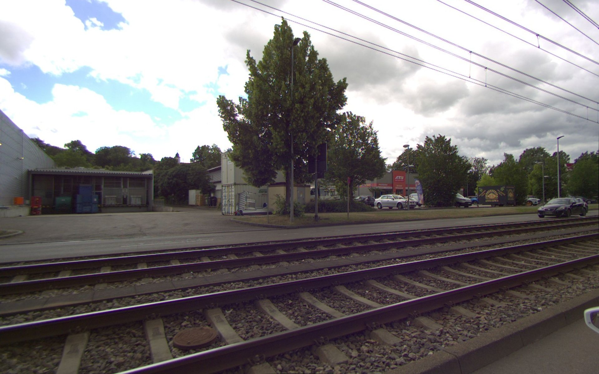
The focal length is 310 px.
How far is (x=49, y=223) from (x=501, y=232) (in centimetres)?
2243

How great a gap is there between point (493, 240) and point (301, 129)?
1138 centimetres

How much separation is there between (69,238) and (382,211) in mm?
19364

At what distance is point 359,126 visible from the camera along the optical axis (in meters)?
29.6

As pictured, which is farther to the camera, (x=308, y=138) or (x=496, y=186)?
(x=496, y=186)

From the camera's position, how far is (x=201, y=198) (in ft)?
162

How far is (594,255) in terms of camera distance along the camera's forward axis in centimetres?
660

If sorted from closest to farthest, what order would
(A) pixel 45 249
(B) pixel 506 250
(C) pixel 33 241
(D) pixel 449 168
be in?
(B) pixel 506 250, (A) pixel 45 249, (C) pixel 33 241, (D) pixel 449 168

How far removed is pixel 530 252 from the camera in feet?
24.9

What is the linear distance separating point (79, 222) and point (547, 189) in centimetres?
6265

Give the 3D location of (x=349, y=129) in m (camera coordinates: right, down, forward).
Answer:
(4.43, -5.33, 28.69)

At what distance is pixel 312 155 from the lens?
18.9m

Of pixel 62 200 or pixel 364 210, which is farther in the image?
pixel 62 200

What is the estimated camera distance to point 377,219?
20.5 meters

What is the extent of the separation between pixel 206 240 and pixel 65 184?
47.7 meters

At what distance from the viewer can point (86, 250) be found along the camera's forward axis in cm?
898

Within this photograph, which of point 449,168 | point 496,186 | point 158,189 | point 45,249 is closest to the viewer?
point 45,249

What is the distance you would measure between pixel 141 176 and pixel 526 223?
51.9 meters

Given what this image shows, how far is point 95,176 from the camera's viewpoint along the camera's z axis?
52.2 metres

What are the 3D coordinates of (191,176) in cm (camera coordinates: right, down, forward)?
(-1651, -177, 4591)

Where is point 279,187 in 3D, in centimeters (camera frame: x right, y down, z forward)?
(-187, -18, 2596)

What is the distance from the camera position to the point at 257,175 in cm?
1825

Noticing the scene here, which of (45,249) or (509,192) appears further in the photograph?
(509,192)
